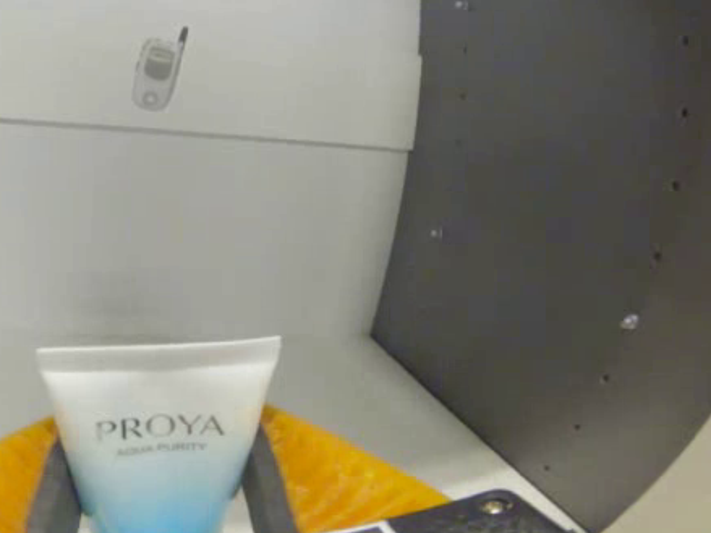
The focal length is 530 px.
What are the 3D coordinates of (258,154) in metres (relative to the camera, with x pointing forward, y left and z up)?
(0.335, 0.064, 0.085)

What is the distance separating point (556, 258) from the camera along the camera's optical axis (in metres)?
0.256

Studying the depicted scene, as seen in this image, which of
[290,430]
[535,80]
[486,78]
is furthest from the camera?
[486,78]

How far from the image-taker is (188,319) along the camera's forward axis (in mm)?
360

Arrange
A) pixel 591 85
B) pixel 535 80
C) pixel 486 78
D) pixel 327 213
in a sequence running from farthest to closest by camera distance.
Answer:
pixel 327 213
pixel 486 78
pixel 535 80
pixel 591 85

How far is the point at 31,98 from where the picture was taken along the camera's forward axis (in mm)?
252

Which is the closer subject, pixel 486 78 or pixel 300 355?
pixel 486 78

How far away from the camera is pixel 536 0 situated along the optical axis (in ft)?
0.795

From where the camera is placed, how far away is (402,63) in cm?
35.9

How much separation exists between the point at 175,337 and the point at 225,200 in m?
0.122

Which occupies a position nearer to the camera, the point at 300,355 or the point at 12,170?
the point at 12,170

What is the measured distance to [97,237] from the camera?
306 millimetres

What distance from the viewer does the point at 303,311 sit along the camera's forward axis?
1.312 ft

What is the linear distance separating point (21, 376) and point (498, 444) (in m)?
0.287

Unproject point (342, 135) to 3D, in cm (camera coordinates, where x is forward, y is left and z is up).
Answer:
(35.7, 0.7, 10.3)

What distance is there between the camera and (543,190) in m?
0.264

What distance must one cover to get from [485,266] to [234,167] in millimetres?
178

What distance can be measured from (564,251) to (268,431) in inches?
7.16

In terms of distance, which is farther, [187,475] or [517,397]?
[517,397]

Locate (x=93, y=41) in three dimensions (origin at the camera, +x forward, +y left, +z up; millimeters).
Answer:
(257, 155, 156)

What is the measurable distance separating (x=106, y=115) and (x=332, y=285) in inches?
8.65

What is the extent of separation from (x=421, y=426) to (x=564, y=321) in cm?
11.8

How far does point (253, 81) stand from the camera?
31.4 cm
